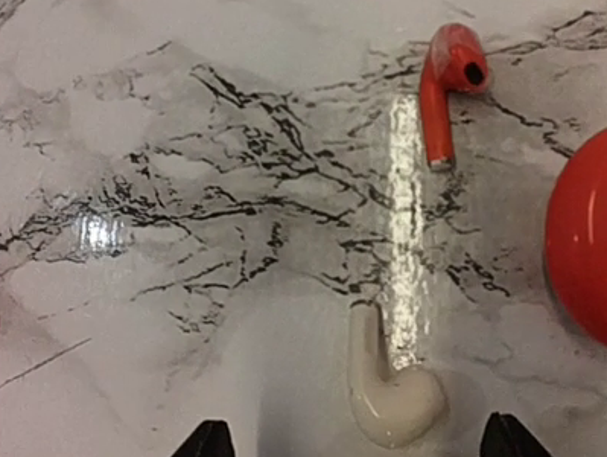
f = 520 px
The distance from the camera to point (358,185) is 12.0 centimeters.
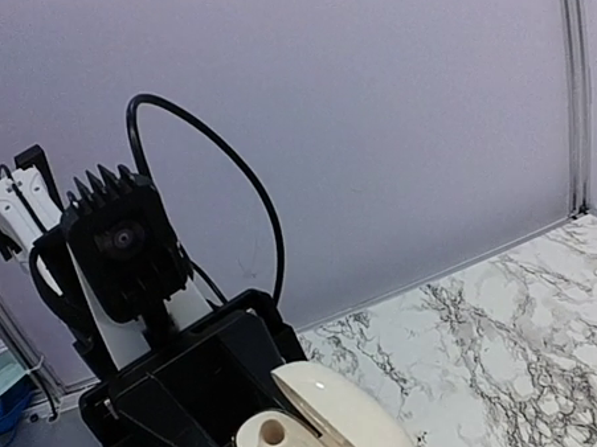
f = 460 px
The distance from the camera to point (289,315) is 72.1 centimeters.
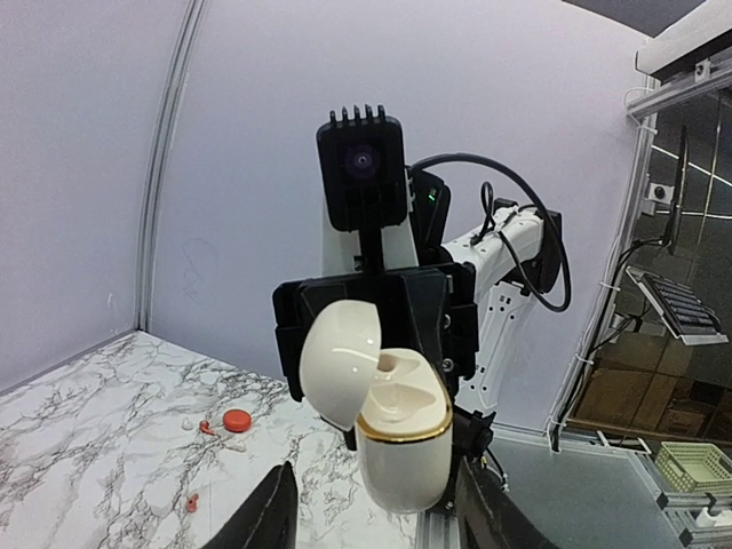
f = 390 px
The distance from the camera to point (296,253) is 78.6 centimeters.
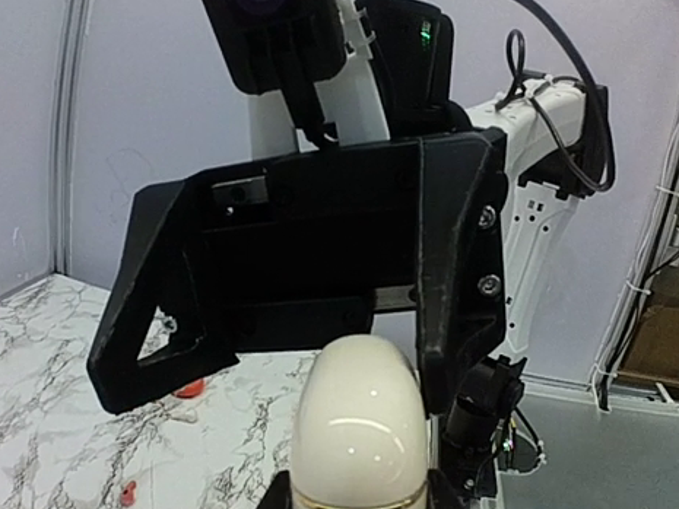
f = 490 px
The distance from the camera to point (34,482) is 39.3 centimeters.
